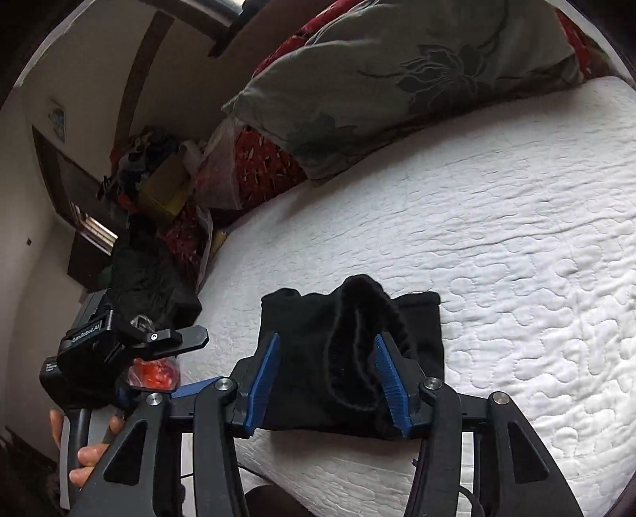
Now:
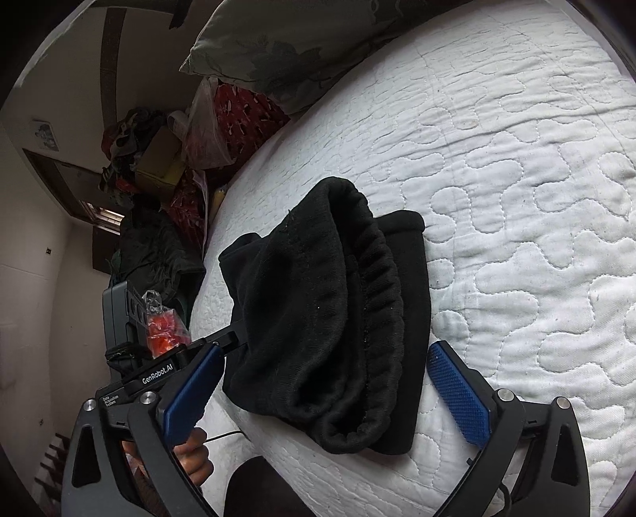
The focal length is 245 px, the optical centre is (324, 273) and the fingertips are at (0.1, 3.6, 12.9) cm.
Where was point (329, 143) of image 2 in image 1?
[365, 224]
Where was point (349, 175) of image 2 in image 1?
[389, 258]
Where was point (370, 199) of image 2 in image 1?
[406, 279]
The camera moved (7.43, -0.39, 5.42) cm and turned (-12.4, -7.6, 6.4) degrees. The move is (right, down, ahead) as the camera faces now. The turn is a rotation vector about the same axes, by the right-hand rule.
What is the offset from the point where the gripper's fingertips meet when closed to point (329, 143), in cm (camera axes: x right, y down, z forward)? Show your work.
Same point in image 1: (365, 224)
Lens distortion: noticeable, but triangulation still works here
Corrected for the turn = (365, 224) rotated by (12.4, 7.6, -6.4) degrees = (394, 156)
Shift in x = 394 - 329 = 65 px
Pixels from centre = 394 - 324 = 70 px
Depth = (focal length × move right - pixels from centre × move ahead) / shift = (245 × 7.43 - 70 × 5.42) / 65 = (1820.35 - 379.4) / 65 = 1440.95 / 65 = 22.2 cm
Right of the camera ≈ 0.5 cm
Down from the camera ≈ -13.1 cm
From the fingertips = (right, down, depth) - fingertips = (0.5, -13.1, 22.2) - (0.1, 3.6, 12.9) = (0.4, -16.7, 9.3) cm
Between the fingers? no
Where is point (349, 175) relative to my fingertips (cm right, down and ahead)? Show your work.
Same point in image 1: (389, 258)
Lens distortion: small
Corrected for the turn = (389, 258) rotated by (12.4, 7.6, -6.4) degrees = (424, 191)
Shift in x = 424 - 349 = 75 px
Pixels from centre = 424 - 324 = 100 px
Depth = (focal length × move right - pixels from centre × move ahead) / shift = (245 × 7.43 - 100 × 5.42) / 75 = (1820.35 - 542) / 75 = 1278.35 / 75 = 17.0 cm
Right of the camera ≈ 1.8 cm
Down from the camera ≈ -7.3 cm
From the fingertips = (right, down, depth) - fingertips = (1.8, -7.3, 17.0) - (0.1, 3.6, 12.9) = (1.7, -10.9, 4.1) cm
Between the fingers? no
